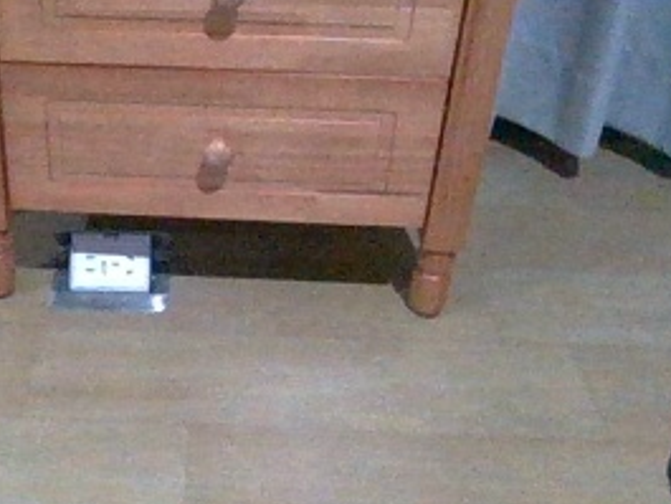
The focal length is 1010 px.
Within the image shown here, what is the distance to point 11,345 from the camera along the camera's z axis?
909mm

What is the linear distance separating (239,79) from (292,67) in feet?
0.146

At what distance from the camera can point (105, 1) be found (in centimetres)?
78.6

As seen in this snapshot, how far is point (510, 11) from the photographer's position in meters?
0.816

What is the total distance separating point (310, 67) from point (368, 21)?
2.30 inches

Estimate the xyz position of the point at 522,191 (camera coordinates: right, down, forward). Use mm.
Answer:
(220, -74, 1262)

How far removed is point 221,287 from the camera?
102.6 centimetres

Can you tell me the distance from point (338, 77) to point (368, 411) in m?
0.288

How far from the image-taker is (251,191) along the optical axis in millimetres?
871

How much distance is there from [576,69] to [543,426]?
451 mm

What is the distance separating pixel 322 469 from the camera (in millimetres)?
823

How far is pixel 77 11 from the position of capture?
2.588 feet

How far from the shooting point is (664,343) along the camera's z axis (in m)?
1.031

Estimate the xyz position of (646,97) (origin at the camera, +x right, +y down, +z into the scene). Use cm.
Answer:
(34.7, -17.6, 120.7)

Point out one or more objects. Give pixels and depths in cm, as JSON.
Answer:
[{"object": "small white socket plate", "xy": [110, 269], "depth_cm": 96.3}]
